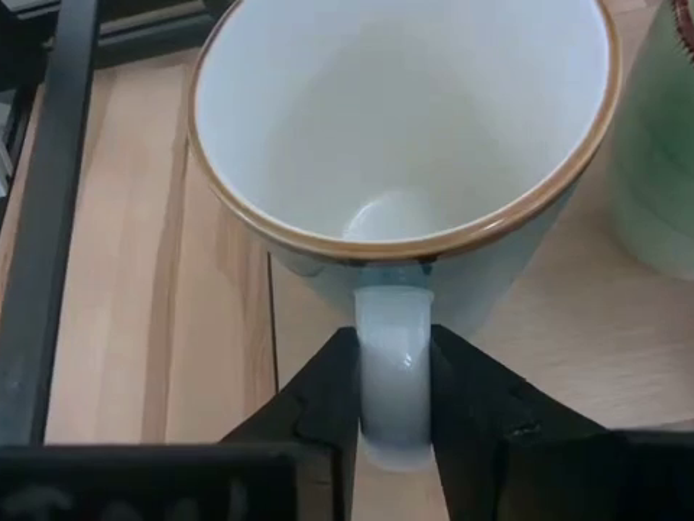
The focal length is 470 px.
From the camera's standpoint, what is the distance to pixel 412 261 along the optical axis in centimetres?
9.1

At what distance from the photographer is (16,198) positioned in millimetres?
334

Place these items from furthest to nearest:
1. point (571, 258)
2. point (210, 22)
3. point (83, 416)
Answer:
point (210, 22) → point (83, 416) → point (571, 258)

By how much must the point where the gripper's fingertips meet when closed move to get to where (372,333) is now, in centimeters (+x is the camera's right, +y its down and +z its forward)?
(-0.3, -0.4, -1.4)

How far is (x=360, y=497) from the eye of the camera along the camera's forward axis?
0.713 feet

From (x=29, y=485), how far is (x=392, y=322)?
7.0cm

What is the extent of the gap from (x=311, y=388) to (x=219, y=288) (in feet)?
0.697

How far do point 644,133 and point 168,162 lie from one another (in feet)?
0.918

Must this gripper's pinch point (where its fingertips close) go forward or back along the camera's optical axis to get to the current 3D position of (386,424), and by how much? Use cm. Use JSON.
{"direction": "back", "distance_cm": 1.8}

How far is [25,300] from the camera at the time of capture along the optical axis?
75mm

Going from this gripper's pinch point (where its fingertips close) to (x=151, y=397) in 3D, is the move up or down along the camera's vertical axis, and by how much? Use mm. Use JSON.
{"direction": "down", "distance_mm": 56}

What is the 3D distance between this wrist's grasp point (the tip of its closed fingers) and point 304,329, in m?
0.102

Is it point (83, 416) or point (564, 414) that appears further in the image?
point (83, 416)

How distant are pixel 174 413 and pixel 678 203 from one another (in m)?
0.242

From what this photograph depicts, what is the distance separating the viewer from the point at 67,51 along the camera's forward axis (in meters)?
0.098

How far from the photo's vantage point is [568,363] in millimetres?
183

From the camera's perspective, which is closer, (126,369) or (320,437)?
(320,437)

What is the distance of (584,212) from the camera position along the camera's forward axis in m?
0.206

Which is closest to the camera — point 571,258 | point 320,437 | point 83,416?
point 320,437

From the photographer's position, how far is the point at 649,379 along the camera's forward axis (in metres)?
0.176

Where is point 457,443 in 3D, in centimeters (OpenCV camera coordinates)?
(1.9, 3.2, 8.2)

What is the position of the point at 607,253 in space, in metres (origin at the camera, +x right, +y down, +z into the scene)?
(0.109, -0.003, 0.197)

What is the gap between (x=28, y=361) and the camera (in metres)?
0.071

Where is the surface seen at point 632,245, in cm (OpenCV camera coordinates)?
(11.1, -0.6, 18.3)

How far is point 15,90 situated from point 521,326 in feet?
1.387

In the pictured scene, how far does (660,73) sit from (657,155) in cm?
2.3
